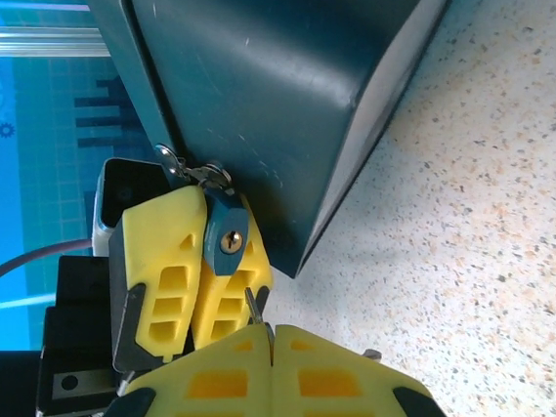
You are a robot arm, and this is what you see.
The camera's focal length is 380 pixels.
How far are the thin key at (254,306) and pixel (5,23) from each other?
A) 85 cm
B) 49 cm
A
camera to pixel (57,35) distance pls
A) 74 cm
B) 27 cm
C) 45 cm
A
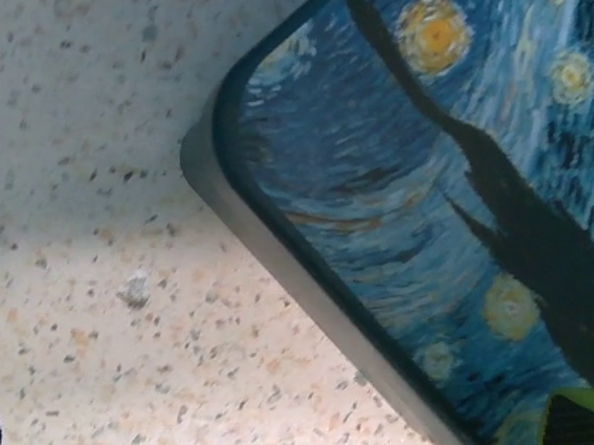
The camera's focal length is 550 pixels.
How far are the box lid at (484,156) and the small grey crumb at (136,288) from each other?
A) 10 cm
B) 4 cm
A
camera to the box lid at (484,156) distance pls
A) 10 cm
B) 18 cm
A
